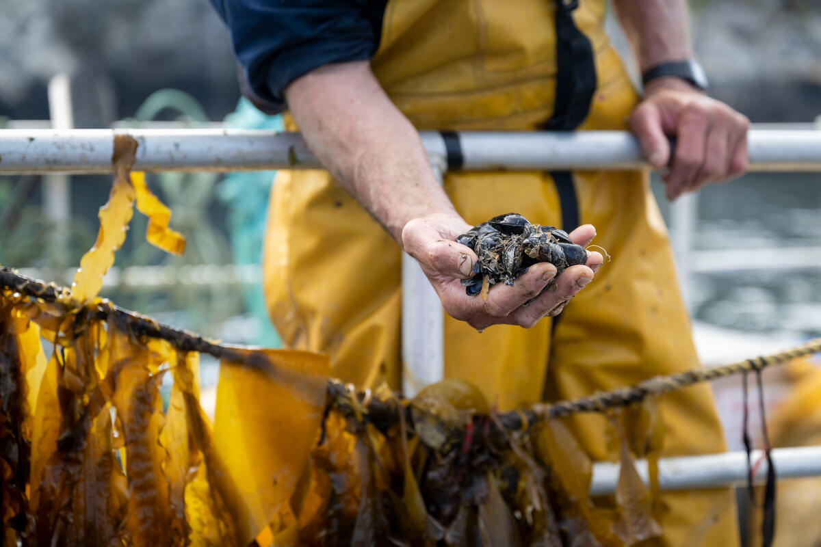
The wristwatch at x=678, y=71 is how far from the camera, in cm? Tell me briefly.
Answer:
About 112.1 cm.
